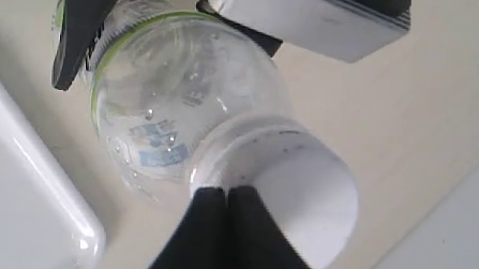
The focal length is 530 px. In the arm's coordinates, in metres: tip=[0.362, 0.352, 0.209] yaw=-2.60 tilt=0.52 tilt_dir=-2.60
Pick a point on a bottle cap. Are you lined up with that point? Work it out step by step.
Bottle cap: at (293, 187)
Where the gripper would land: (165, 161)
Error right in the image ≈ 0.012 m
Error up in the image ≈ 0.012 m, after correcting for the viewing angle (in raw pixels, the point is below the landing spot)
Image right, in the arm's axes = (cos(yaw), sin(yaw)) = (cos(-2.60), sin(-2.60)) = (-0.857, -0.516)
Image up, in the arm's axes = (-sin(yaw), cos(yaw)) = (0.516, -0.857)
Move = error right × image right + error up × image up = 0.012 × (-0.857, -0.516) + 0.012 × (0.516, -0.857) = (-0.004, -0.016) m
New position = tip + move = (0.362, 0.352) + (-0.004, -0.016) = (0.358, 0.336) m
Length of the move = √((-0.004)² + (-0.016)²) = 0.016 m
Lined up (within 0.02 m)? 0.016 < 0.02, so yes
